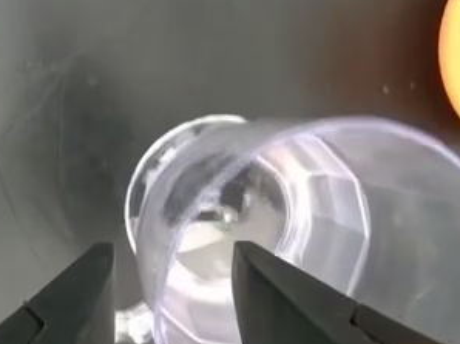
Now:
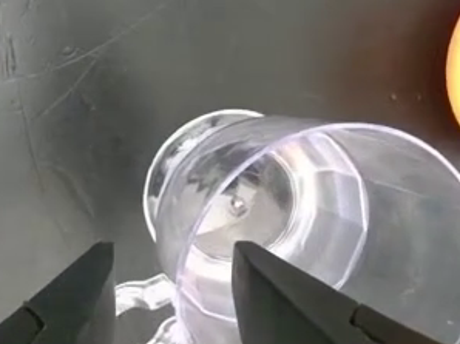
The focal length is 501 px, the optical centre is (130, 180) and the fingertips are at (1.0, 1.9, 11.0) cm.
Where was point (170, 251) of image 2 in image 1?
[154, 272]
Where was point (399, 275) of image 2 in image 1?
[407, 282]
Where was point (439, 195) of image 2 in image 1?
[447, 191]
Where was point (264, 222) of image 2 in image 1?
[258, 234]
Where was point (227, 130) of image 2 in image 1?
[212, 136]
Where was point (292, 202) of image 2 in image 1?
[286, 211]
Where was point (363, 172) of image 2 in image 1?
[359, 174]
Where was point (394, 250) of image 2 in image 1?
[400, 256]
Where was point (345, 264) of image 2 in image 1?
[349, 274]
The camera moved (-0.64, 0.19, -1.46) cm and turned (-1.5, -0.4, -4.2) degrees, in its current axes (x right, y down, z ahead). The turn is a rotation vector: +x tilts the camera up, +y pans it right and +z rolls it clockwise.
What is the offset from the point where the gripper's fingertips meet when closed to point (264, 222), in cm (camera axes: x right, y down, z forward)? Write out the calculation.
In image 1: (258, 234)
Lens distortion: small
With the camera's turn undone = (258, 234) rotated by (1.5, 0.4, 4.2) degrees = (258, 230)
Disparity in y = 230 − 222 = 8 px, too small to triangulate
Estimated depth ≈ 18.6 cm
Right of the camera = (x − centre x) × depth ÷ focal length = (264 − 130) × 18.6 ÷ 501 = 5.0 cm
Down from the camera = (y − centre y) × depth ÷ focal length = (222 − 180) × 18.6 ÷ 501 = 1.6 cm
Offset = (right, down, depth) − fingertips = (5.0, 1.6, 18.6) − (1.0, 1.9, 11.0) = (4.0, -0.3, 7.6) cm
Is that point where the fingertips would close? no
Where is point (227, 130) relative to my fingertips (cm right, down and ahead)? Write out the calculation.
In image 1: (212, 136)
Lens distortion: small
With the camera's turn undone = (212, 136) rotated by (1.5, 0.4, 4.2) degrees = (219, 129)
Disparity in x = 219 − 227 = -8 px, too small to triangulate
Estimated depth ≈ 17.1 cm
Right of the camera = (x − centre x) × depth ÷ focal length = (227 − 130) × 17.1 ÷ 501 = 3.3 cm
Down from the camera = (y − centre y) × depth ÷ focal length = (130 − 180) × 17.1 ÷ 501 = -1.7 cm
Offset = (right, down, depth) − fingertips = (3.3, -1.7, 17.1) − (1.0, 1.9, 11.0) = (2.3, -3.6, 6.1) cm
Is that point where the fingertips would close? no
